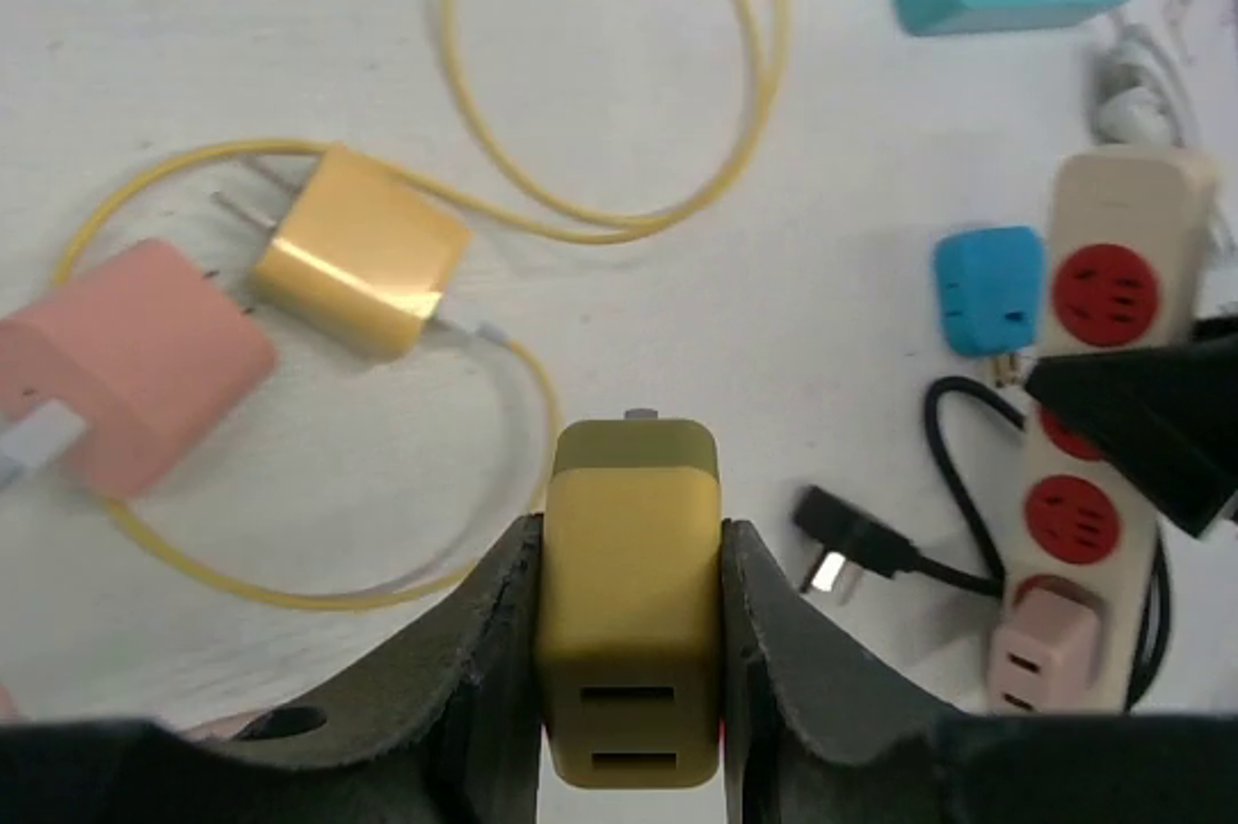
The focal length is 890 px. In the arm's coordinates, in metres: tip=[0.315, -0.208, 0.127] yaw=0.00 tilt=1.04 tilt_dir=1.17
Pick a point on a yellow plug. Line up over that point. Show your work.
Yellow plug: pixel (629, 535)
Where the gripper would land: (406, 495)
Gap right in the image ≈ -0.015 m (measured in the arm's xy plane; from this camera angle, the point appears right of the landing spot)
Gap up in the image ≈ 0.002 m
Image right, in the arm's axes = (cos(yaw), sin(yaw)) = (cos(0.00), sin(0.00)) = (1.000, 0.000)
Image up, in the arm's axes = (-sin(yaw), cos(yaw)) = (0.000, 1.000)
Move = gap right * image right + gap up * image up = -0.015 * (1.000, 0.000) + 0.002 * (0.000, 1.000) = (-0.015, 0.002) m
Target = tip + move = (0.315, -0.208) + (-0.015, 0.002) = (0.300, -0.206) m
Length of the move = sqrt((-0.015)^2 + 0.002^2) = 0.015 m
Lined up to begin with (within 0.02 m)? 0.015 < 0.02, so yes
